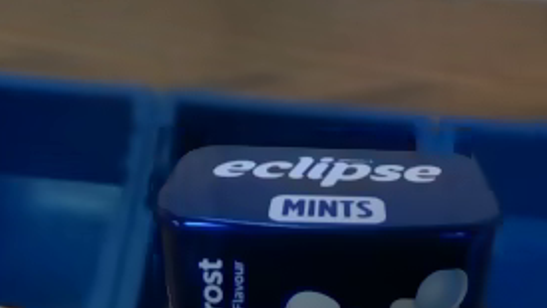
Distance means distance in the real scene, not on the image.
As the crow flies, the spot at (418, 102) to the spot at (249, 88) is 8.5 cm.
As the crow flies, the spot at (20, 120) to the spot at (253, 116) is 8.8 cm.
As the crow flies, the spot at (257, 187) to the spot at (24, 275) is 23.2 cm.
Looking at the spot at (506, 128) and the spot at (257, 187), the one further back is the spot at (506, 128).
